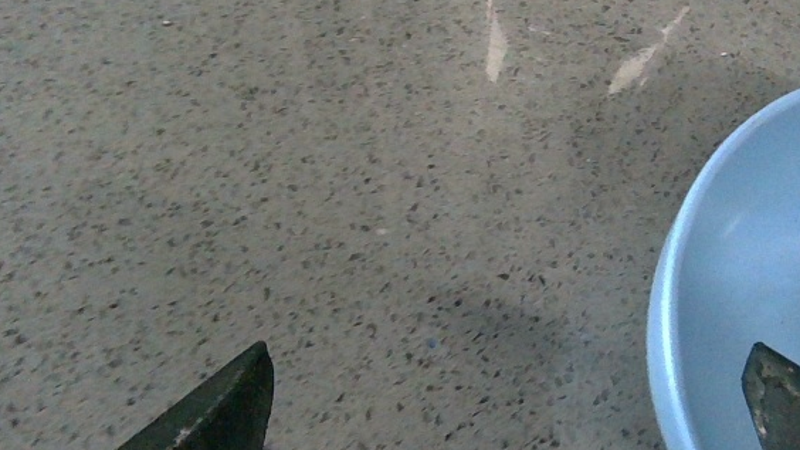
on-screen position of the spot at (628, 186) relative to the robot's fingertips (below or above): Above
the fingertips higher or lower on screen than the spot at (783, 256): Lower
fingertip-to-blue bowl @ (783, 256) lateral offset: Right: 0.090m
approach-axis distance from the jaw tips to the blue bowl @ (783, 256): 0.065m
